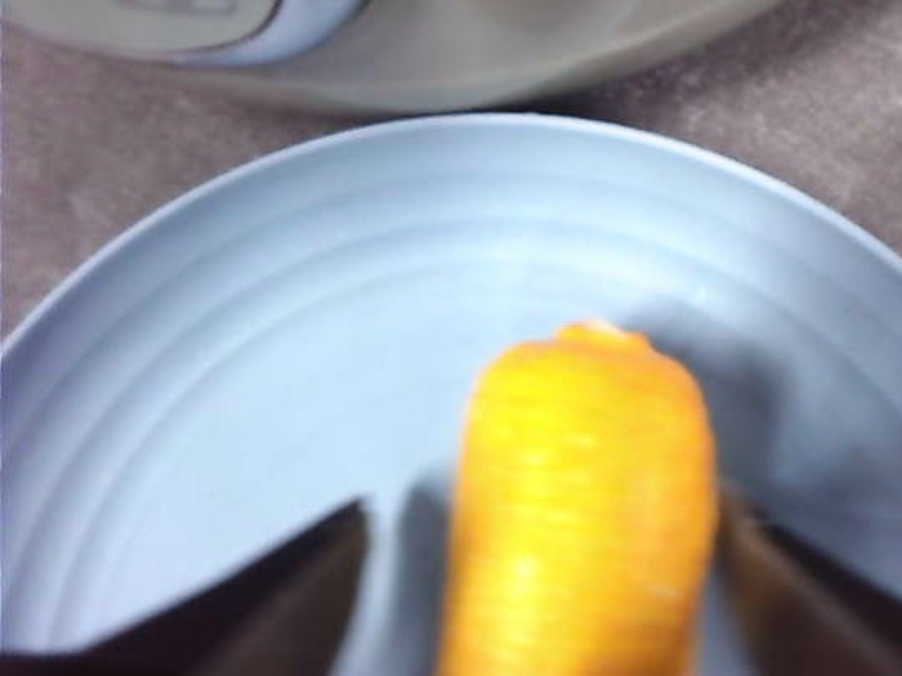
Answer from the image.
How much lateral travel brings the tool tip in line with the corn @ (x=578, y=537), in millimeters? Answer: 4 millimeters right
